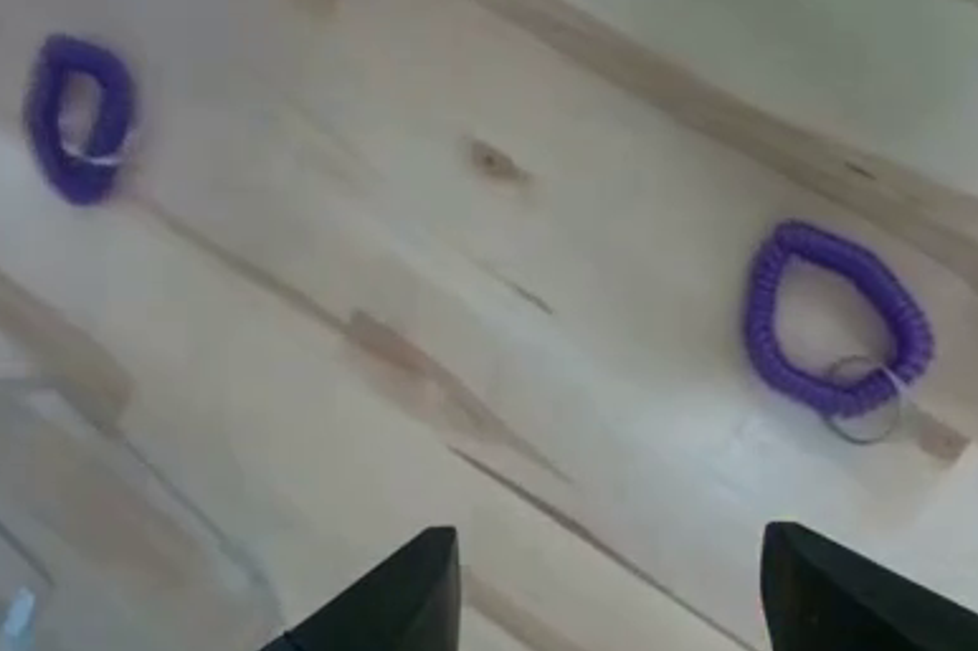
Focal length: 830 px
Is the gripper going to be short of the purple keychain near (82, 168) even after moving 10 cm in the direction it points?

yep

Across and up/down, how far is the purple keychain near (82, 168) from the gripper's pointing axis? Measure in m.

Go 0.173 m to the left and 0.041 m up.

